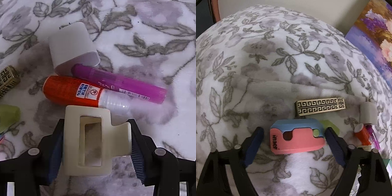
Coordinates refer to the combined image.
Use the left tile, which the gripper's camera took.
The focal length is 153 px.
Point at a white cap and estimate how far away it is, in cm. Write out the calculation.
Pixel: (70, 47)
Opposite edges: (51, 57), (92, 41)
Apparent size = √((92 − 51)² + (57 − 41)²) = 44 px
Real size ≈ 4.1 cm
Distance from the camera = focal length × real size ÷ apparent size = 153 × 4.1 ÷ 44 = 14.3 cm
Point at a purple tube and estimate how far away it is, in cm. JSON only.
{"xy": [117, 84], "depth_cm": 12.4}
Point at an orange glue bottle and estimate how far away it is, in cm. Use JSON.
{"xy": [77, 91], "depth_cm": 12.3}
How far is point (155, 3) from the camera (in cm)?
15.6
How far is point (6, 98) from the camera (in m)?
0.158
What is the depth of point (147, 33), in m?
0.153
